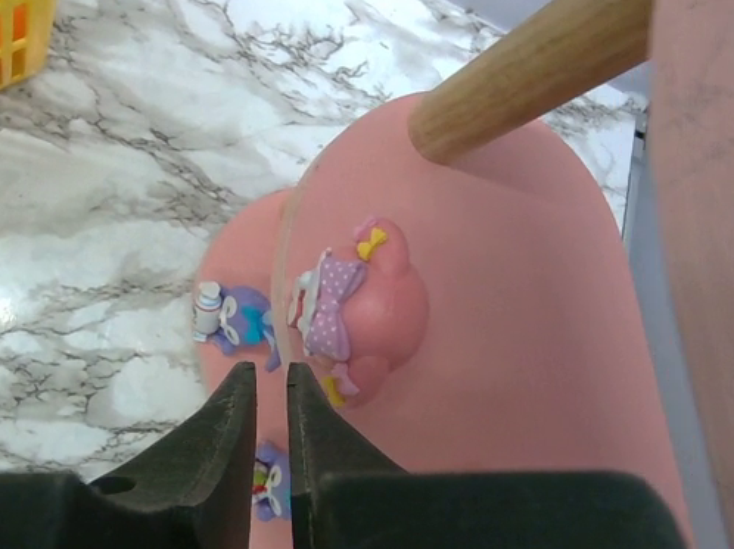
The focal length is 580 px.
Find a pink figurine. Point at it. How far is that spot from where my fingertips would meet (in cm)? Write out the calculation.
Where the fingertips would meet: at (272, 376), depth ≈ 14.9 cm
Pink figurine: at (358, 308), depth ≈ 16.9 cm
Ahead = object depth - fingertip depth = 16.9 - 14.9 = 2.0 cm
Right of the fingertips ≈ 2.4 cm
Down from the fingertips ≈ -1.7 cm
Straight-line distance = √(ahead² + right² + down²) = √(2.0² + 2.4² + (-1.7)²) = 3.6 cm
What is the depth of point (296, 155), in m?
0.44
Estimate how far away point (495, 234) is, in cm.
25.3
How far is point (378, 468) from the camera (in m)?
0.08
